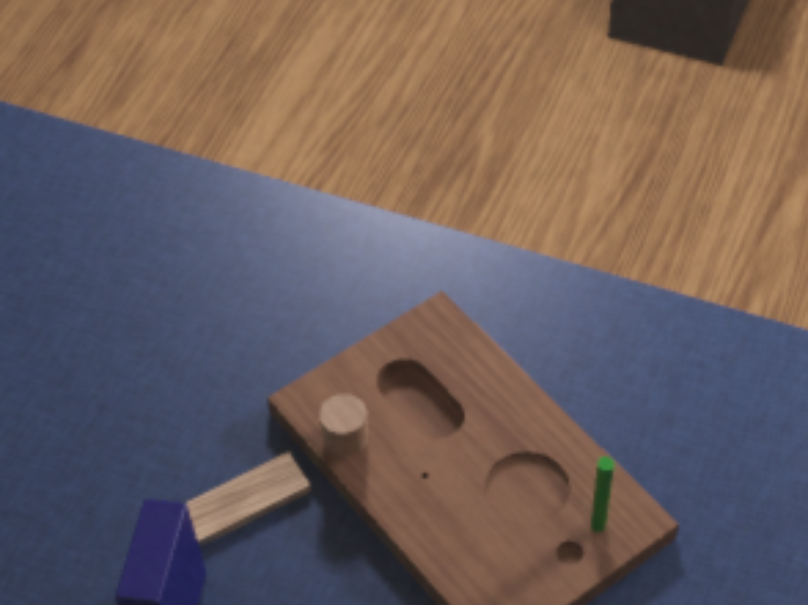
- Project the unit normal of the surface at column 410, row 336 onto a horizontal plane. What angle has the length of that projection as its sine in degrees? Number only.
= 0
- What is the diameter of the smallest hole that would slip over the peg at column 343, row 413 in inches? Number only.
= 1
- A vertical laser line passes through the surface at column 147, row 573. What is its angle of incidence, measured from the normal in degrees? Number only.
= 0
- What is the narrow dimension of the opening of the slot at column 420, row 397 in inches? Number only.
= 1
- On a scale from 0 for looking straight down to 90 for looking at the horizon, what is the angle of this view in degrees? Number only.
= 39
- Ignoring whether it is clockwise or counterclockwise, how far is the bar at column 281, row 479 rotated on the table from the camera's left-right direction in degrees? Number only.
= 30
